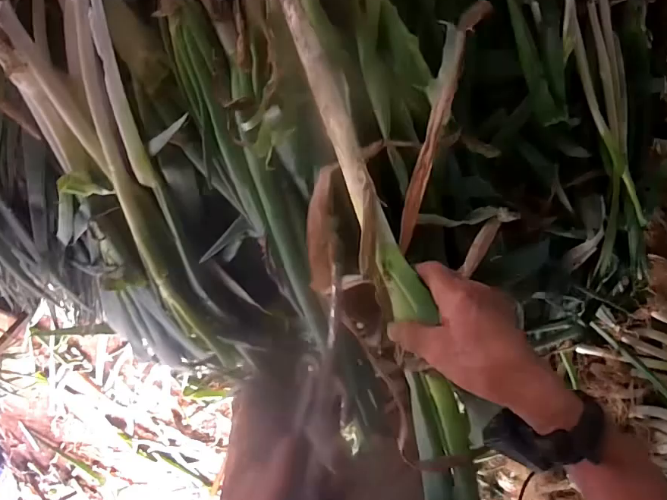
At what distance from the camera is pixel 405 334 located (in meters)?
0.375

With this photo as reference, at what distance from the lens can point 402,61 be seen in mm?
489

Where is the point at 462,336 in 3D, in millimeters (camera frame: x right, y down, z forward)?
(96, 65, 335)

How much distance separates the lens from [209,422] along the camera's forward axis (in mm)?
1359

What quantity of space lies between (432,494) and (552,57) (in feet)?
1.852

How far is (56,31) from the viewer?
45.5cm

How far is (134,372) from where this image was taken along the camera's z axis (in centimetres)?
131.3

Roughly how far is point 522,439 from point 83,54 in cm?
60.1

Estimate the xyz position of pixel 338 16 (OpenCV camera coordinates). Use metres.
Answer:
(0.008, -0.267, 0.486)

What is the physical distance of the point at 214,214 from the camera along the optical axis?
632mm

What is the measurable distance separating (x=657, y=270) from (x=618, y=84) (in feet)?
1.795

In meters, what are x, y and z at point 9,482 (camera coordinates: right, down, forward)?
(-1.395, 1.032, 1.486)

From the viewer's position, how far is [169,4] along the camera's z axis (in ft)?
1.504

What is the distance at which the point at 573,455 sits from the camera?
0.948 feet

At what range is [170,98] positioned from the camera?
499 millimetres
